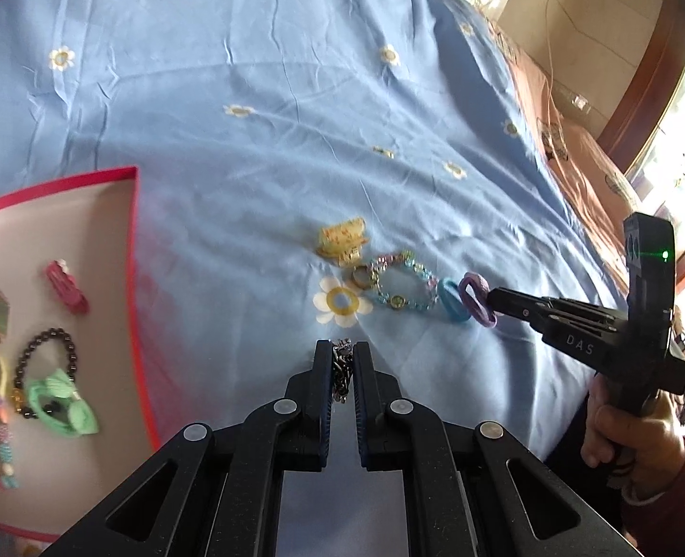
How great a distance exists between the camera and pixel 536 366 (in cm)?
21.1

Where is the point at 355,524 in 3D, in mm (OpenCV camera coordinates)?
(7, 131, 115)

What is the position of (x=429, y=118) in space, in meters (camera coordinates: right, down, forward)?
(0.177, -0.323, 0.513)

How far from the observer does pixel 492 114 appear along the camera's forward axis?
53.0cm

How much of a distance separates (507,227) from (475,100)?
0.393 meters

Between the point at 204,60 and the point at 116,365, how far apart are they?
1.456ft

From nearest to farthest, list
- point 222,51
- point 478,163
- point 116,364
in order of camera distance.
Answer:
point 116,364
point 222,51
point 478,163

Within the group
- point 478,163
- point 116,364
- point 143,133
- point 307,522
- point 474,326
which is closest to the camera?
point 307,522

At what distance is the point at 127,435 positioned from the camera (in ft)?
0.383

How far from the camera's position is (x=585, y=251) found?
1.627 ft

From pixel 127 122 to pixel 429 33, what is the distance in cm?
66.1

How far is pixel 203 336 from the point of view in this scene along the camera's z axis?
0.560 ft

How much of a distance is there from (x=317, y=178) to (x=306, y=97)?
0.702ft

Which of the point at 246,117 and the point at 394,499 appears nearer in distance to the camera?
the point at 394,499

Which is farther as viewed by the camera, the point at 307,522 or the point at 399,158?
the point at 399,158

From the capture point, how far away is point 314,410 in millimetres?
79

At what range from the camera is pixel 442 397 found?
0.594 feet

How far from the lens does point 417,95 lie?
49.5 cm

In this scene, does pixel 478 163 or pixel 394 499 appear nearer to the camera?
pixel 394 499

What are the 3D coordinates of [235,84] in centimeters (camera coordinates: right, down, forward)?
(-16.3, -29.6, 35.5)

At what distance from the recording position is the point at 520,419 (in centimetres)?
18.0

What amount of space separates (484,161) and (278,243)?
0.502 m

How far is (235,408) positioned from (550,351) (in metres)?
0.292
